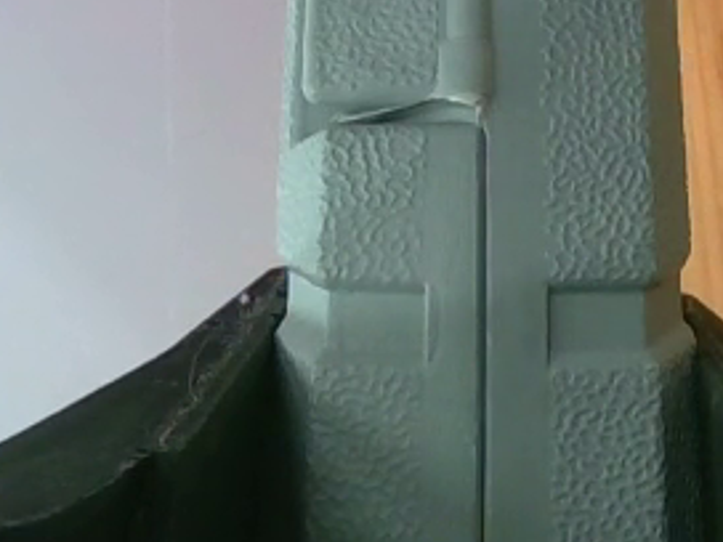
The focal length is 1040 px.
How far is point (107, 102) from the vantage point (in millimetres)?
746

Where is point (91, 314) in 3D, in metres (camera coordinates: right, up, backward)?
(-0.178, -0.028, -0.725)

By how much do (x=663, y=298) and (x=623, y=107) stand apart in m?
0.021

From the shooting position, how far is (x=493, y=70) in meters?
0.111

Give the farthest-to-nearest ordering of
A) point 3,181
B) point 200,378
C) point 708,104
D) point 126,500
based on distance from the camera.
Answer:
point 3,181, point 708,104, point 200,378, point 126,500

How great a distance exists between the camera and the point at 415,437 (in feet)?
0.351

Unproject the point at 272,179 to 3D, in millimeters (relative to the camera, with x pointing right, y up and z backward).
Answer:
(-63, 67, -763)

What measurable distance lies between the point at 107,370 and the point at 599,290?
25.45 inches

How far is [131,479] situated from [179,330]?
2.190 feet

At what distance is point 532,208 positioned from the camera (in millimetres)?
109

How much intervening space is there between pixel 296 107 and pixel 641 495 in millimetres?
56

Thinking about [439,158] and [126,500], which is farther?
[439,158]

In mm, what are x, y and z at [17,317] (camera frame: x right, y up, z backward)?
(-222, -29, -715)

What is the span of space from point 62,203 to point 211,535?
0.673 metres

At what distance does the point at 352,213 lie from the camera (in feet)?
0.367

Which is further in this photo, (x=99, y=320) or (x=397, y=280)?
(x=99, y=320)

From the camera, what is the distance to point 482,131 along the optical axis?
111 millimetres

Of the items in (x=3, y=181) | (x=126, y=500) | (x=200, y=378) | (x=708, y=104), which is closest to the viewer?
(x=126, y=500)

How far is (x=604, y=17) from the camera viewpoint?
112 millimetres

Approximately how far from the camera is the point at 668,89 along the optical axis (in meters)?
0.114

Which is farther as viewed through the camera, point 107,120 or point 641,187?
point 107,120

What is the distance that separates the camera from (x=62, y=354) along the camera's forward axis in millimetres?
718

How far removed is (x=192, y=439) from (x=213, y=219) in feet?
2.199
